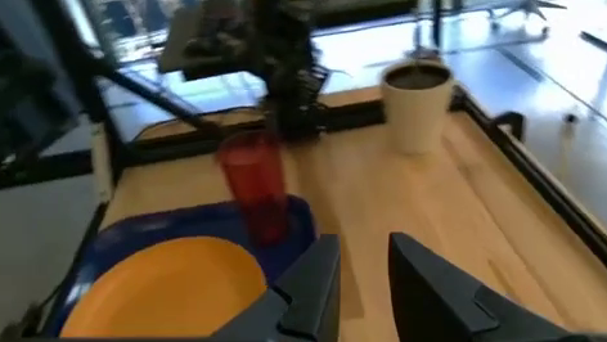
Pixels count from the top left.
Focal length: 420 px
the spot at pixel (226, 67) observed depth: 1.165 metres.
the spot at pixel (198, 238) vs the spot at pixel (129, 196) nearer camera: The spot at pixel (198, 238).
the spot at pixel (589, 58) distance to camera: 2.954 metres.
